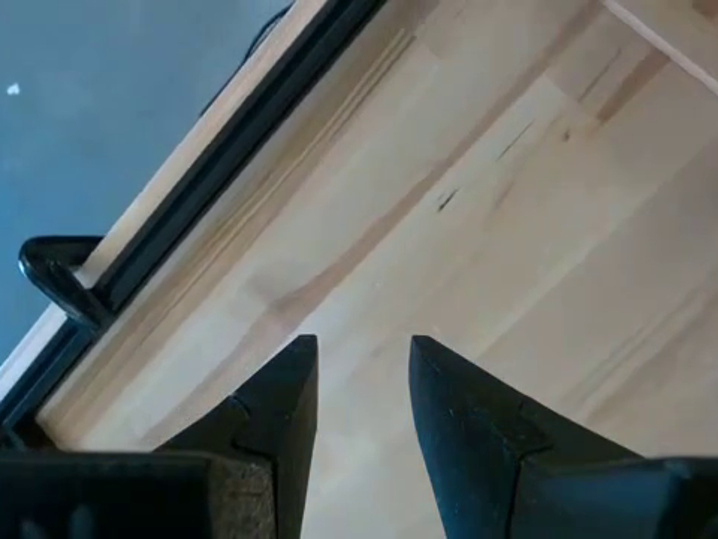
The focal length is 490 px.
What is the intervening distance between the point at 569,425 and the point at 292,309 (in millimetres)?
246

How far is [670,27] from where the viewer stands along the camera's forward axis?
26.0 centimetres

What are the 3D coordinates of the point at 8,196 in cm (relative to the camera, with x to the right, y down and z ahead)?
(-99.9, -20.7, 130.3)

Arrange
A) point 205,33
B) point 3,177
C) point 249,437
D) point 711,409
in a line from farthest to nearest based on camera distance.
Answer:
point 3,177 > point 205,33 > point 711,409 > point 249,437

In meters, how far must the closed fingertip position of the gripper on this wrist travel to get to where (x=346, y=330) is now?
0.190

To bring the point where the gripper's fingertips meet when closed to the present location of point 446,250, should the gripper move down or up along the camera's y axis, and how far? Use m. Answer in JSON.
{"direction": "up", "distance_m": 0.031}

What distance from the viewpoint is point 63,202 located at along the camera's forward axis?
1277mm

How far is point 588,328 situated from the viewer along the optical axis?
277 mm

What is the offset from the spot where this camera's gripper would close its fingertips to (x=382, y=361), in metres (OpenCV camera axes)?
(0.011, 0.036, 0.187)

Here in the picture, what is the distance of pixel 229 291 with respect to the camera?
31.0 centimetres

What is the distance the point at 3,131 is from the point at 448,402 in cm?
163.5

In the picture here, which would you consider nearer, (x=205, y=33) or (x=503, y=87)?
(x=503, y=87)

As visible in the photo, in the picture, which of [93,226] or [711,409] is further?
[93,226]

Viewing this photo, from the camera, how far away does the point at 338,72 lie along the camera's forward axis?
292mm

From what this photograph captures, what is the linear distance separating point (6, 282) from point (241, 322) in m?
1.384

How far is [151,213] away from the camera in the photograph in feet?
0.971

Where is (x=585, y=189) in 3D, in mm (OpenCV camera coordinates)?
(124, -44, 274)

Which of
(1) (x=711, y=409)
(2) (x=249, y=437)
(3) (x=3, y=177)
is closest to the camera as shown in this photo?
(2) (x=249, y=437)

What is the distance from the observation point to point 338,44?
28.5cm

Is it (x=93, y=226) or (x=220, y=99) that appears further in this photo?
(x=93, y=226)

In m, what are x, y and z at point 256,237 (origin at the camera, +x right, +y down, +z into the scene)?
(-0.066, -0.020, 0.306)

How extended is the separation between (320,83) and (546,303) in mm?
185

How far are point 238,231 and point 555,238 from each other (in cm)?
18.9

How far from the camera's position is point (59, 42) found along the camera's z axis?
1.251 m

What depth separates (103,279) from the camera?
0.305 meters

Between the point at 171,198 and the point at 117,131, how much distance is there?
112.5 centimetres

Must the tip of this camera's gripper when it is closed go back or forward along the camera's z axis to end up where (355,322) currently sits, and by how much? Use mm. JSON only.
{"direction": "forward", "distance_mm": 188}
